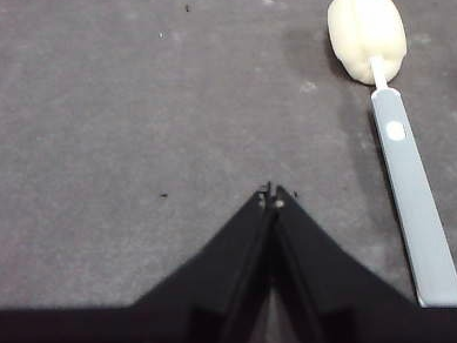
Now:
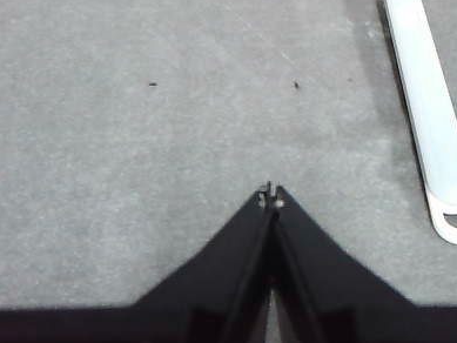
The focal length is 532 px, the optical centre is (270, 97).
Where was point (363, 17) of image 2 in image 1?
[356, 129]
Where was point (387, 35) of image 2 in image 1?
[378, 146]
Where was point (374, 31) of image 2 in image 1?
[366, 142]
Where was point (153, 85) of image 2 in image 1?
[164, 196]
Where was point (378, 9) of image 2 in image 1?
[370, 122]
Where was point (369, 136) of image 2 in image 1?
[364, 243]
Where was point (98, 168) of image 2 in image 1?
[112, 277]
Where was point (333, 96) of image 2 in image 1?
[329, 205]
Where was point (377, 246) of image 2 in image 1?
out of view
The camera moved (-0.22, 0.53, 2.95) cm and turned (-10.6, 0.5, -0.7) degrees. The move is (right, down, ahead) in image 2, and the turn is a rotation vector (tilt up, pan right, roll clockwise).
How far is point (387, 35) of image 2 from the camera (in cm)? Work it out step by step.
Match in image 1: (378, 146)
Lens distortion: small
Without the rotation = (378, 146) rotated by (10.6, -0.5, 0.7) degrees = (373, 49)
Disparity in x = 373 - 387 = -14 px
Pixels from centre = 373 - 270 = 103 px
Depth = (focal length * move right - pixels from centre * move ahead) / disparity = (532 * (-0.22) - 103 * 2.95) / (-14) = (-117.04 - 303.85) / (-14) = -420.89 / (-14) = 30.1 cm
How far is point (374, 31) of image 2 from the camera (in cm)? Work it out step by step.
Match in image 1: (366, 142)
Lens distortion: small
Without the rotation = (366, 142) rotated by (10.6, -0.5, 0.7) degrees = (361, 44)
Disparity in x = 361 - 374 = -13 px
Pixels from centre = 361 - 270 = 91 px
Depth = (focal length * move right - pixels from centre * move ahead) / disparity = (532 * (-0.22) - 91 * 2.95) / (-13) = (-117.04 - 268.45) / (-13) = -385.49 / (-13) = 29.7 cm
